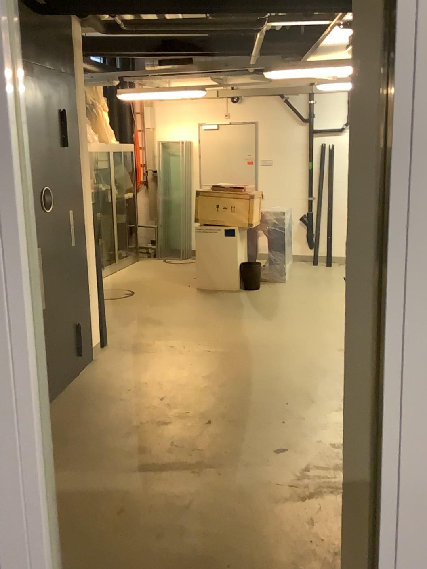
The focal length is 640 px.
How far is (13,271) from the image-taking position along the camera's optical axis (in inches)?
27.8

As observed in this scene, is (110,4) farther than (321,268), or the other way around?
(321,268)

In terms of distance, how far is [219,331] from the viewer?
1767 mm

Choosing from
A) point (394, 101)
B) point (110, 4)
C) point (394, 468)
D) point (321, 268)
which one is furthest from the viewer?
point (321, 268)

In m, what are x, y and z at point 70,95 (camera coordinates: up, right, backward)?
(0.79, -0.60, -2.71)

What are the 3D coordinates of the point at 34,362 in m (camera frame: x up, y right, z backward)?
(-0.09, -0.21, -0.75)

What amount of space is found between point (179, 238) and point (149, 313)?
1.11 feet

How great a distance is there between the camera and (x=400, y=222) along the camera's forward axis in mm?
677

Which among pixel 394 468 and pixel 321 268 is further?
pixel 321 268

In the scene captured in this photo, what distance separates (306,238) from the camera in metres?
2.96

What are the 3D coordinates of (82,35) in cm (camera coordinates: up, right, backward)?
(105, -55, -272)

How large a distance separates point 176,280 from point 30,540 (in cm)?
100

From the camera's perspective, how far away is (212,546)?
123 inches

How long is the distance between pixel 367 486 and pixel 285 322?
4.74 ft

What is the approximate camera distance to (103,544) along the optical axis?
126 inches

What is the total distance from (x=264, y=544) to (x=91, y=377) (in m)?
1.17

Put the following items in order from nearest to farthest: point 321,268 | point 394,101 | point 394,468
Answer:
1. point 394,101
2. point 394,468
3. point 321,268

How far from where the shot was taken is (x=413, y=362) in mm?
714

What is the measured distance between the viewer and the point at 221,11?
8.75 ft

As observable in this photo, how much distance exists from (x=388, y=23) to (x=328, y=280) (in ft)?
7.73

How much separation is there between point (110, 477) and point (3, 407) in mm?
3037

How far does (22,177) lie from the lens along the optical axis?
2.31 ft
